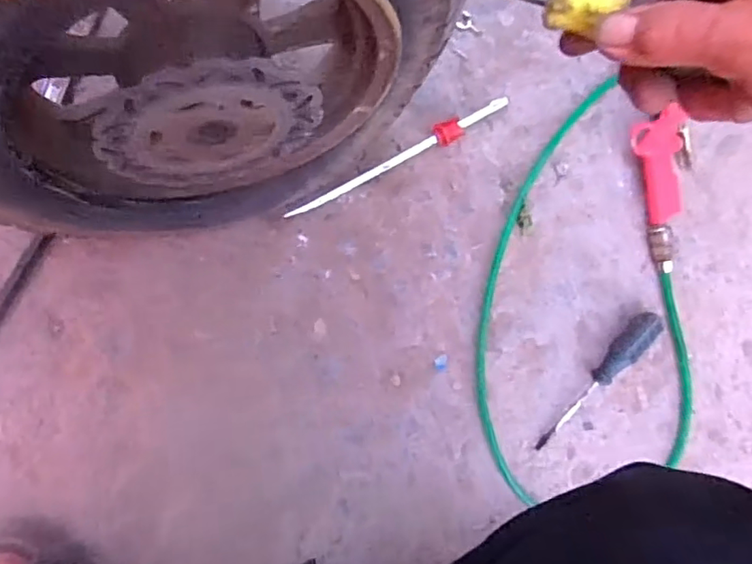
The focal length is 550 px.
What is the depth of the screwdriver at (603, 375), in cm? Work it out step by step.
Opposite edges: (653, 312), (539, 450)
Real size parallel to the image plane ≈ 19.5 cm
Size in the image = sqrt((653 - 539)^2 + (450 - 312)^2) = 179 px
Distance = focal length * real size / size in the image = 550 * 19.5 / 179 = 59.9 cm
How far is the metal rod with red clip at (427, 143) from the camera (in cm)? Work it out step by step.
Opposite edges: (284, 214), (508, 102)
Real size parallel to the image plane ≈ 26.1 cm
Size in the image = sqrt((508 - 284)^2 + (214 - 102)^2) = 250 px
Distance = focal length * real size / size in the image = 550 * 26.1 / 250 = 57.4 cm
